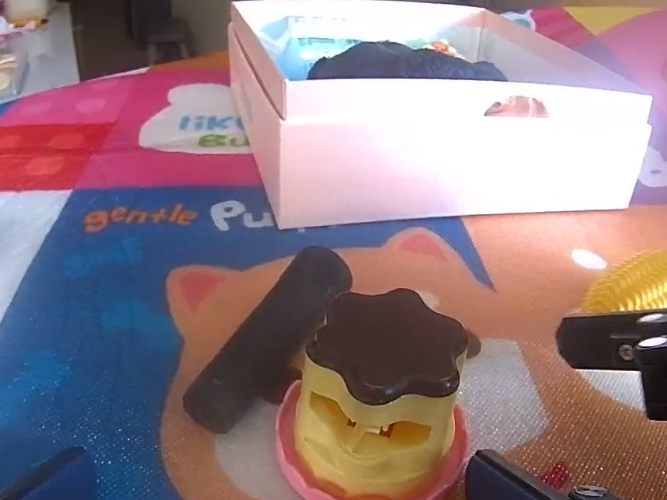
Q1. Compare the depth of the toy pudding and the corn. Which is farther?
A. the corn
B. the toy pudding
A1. A

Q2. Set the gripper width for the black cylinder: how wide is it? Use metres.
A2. 0.019 m.

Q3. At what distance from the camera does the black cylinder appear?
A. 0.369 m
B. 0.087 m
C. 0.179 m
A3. C

